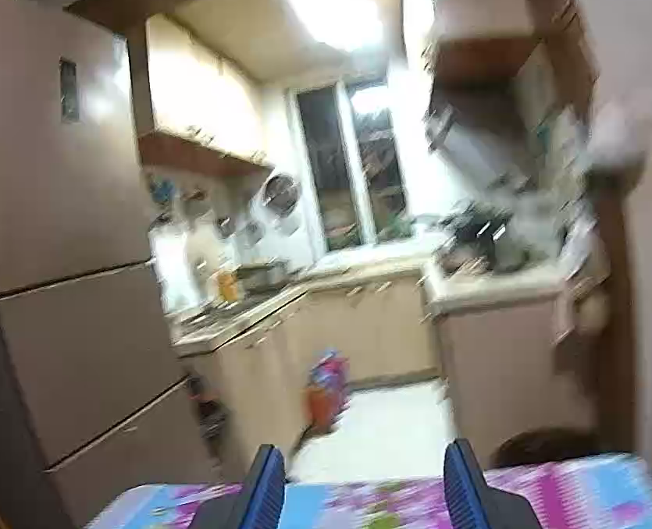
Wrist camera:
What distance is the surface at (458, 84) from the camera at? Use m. Around 2.05 metres.
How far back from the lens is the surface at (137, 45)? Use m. Around 1.82 metres.
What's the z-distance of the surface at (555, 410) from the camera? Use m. Around 1.52 metres.
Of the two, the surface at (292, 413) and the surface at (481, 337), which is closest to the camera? The surface at (481, 337).
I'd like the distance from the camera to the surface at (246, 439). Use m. Around 1.78 metres.
